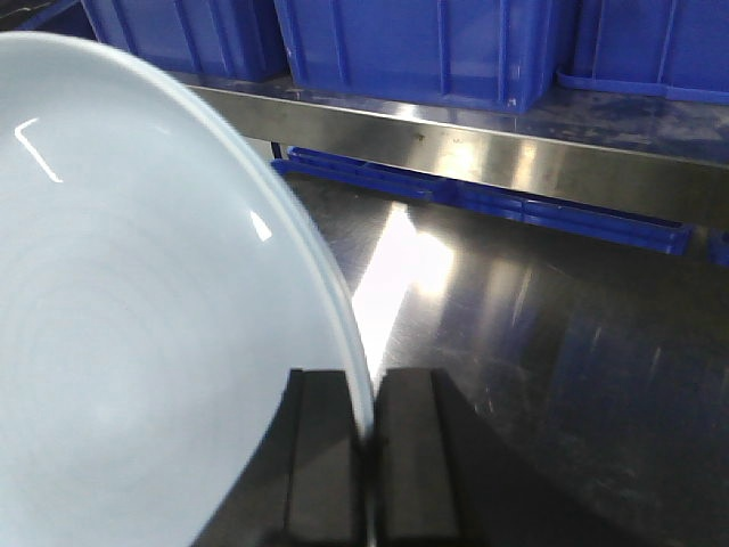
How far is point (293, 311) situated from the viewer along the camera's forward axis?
0.420 ft

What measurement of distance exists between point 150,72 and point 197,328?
0.194 ft

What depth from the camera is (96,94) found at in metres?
0.13

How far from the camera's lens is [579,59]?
2.054 feet

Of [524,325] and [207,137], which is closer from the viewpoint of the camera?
[207,137]

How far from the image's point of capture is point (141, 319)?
14.2 centimetres

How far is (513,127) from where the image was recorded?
0.55m

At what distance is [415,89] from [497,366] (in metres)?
0.34

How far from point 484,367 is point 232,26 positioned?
526mm

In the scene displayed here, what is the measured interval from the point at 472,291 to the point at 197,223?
0.40 m

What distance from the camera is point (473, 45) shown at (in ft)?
1.87

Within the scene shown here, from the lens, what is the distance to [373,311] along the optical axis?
0.50 metres

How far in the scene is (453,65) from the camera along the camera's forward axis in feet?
1.94

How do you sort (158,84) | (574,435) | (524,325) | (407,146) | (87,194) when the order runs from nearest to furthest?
1. (158,84)
2. (87,194)
3. (574,435)
4. (524,325)
5. (407,146)

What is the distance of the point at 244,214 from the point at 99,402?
0.07 m

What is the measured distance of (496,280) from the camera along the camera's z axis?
0.51 metres

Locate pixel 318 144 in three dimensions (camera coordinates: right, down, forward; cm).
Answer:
(-5.2, -12.6, 64.4)

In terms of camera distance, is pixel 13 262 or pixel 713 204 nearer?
pixel 13 262

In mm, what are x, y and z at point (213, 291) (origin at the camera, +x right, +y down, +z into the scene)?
(-36, 9, 134)

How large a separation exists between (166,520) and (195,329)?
50 millimetres

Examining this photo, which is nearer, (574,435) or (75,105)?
(75,105)

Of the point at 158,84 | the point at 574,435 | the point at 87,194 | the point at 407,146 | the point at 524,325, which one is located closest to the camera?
the point at 158,84

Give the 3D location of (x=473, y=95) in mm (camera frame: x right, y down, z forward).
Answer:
(115, -169, 599)
